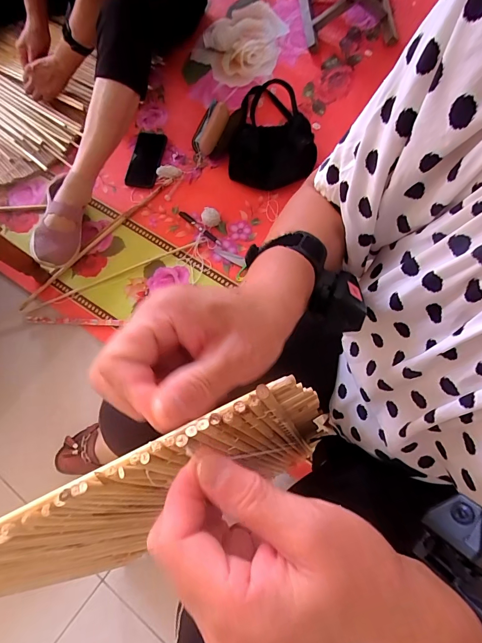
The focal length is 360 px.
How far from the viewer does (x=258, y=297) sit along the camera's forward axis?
21.6 cm

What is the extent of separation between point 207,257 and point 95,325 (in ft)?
1.002

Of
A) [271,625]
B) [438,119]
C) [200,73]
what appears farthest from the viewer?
[200,73]

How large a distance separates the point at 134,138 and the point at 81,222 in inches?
11.60

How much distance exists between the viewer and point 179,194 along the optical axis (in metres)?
0.909

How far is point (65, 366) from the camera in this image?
0.829 meters

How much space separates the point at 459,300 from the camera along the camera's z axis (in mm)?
243

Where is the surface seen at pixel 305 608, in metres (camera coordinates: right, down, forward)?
(0.023, 0.104, 0.129)

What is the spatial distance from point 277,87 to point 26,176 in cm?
69.8

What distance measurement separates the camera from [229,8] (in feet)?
3.475

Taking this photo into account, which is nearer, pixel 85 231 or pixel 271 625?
pixel 271 625

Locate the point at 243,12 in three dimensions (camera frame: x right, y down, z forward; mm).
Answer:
(7, -905, 1049)

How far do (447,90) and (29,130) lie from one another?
1024 millimetres

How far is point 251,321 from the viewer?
7.64 inches

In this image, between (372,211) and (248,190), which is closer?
(372,211)

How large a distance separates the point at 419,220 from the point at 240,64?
99.9 cm

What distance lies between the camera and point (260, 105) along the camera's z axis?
0.966 meters

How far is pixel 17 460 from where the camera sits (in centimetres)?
78.6

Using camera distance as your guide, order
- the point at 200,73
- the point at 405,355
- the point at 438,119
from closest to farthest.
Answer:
the point at 438,119 → the point at 405,355 → the point at 200,73

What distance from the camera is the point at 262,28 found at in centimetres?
104.9

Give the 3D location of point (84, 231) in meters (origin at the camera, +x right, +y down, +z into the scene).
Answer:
(-0.385, -0.222, 0.880)

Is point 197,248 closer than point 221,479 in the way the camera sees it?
No

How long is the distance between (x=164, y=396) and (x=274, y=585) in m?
0.084
